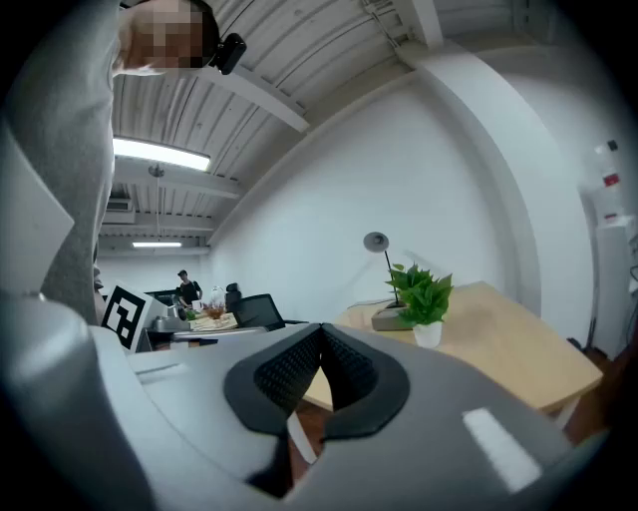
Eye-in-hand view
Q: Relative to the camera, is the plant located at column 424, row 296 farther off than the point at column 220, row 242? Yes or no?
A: No.
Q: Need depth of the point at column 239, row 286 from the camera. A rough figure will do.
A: Depth: 2.6 meters.
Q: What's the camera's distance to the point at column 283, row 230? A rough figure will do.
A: It's roughly 1.8 meters from the lens.
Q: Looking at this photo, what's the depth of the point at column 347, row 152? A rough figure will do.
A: Estimated at 1.3 meters.
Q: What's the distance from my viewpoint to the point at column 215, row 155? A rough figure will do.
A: It's about 1.6 meters away.
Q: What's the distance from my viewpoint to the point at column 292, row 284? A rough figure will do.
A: The depth is 1.7 meters.
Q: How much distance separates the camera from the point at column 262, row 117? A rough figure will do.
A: About 1.3 meters from the camera.
